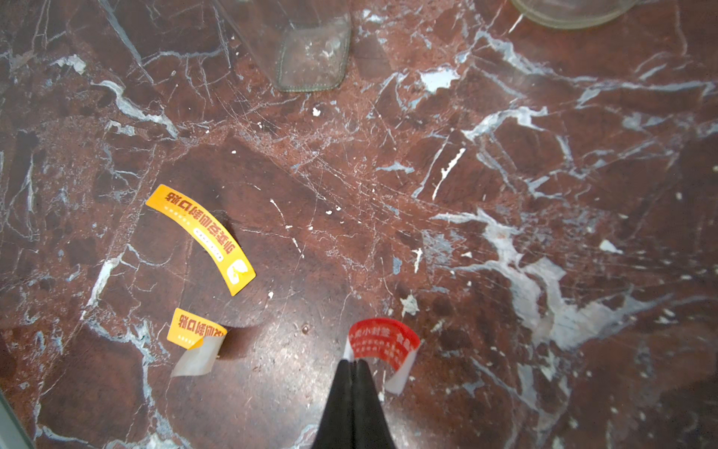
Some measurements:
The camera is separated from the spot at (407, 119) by 6.0 in.
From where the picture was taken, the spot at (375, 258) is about 5.6 in away.
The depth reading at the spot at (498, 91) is 5.6 in.
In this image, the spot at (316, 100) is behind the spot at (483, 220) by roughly 1.5 in.
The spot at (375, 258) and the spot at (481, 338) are 2.5 in apart.
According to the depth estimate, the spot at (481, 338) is 4.9 in from the camera.
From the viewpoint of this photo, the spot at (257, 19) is 7.7 in away.
